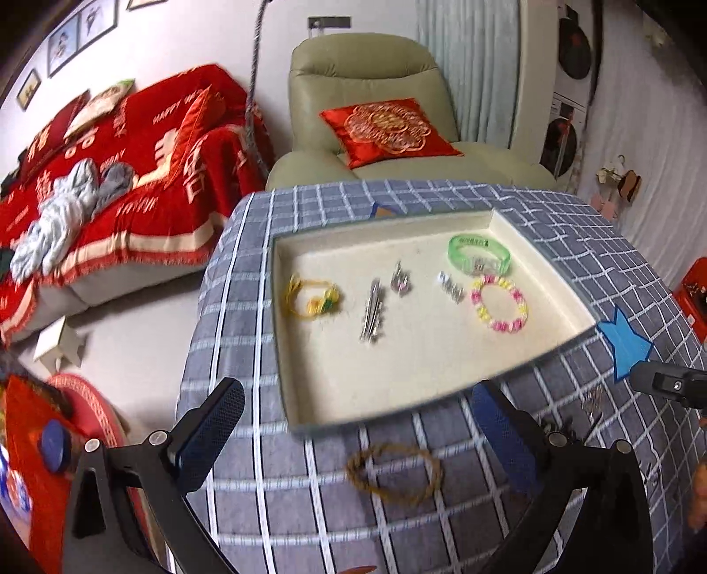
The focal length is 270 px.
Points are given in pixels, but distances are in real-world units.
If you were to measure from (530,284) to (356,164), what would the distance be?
2.337ft

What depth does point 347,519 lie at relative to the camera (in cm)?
13.4

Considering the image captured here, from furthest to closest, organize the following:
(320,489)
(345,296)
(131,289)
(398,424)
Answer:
(131,289) > (345,296) > (398,424) > (320,489)

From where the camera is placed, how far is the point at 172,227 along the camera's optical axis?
2.402 ft

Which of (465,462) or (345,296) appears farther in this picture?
(345,296)

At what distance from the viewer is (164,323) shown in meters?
0.945

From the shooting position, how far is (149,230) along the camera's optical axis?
2.337 ft

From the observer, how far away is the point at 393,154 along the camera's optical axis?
788 mm

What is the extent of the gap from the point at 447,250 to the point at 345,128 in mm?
792

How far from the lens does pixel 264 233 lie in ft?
1.127

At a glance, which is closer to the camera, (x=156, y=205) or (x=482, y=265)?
(x=482, y=265)

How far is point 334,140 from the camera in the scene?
36.94 inches

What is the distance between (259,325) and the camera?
24.5 centimetres

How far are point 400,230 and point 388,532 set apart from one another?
30.0cm

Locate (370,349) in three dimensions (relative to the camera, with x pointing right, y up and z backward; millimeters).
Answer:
(11, -38, -218)

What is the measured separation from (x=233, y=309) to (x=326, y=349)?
0.360 feet

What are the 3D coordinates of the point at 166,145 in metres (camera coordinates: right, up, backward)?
(-0.940, 0.775, -0.932)

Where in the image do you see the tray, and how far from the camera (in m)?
[304, 410], 0.183 m

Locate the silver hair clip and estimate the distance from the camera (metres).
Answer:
(372, 316), 0.234 metres
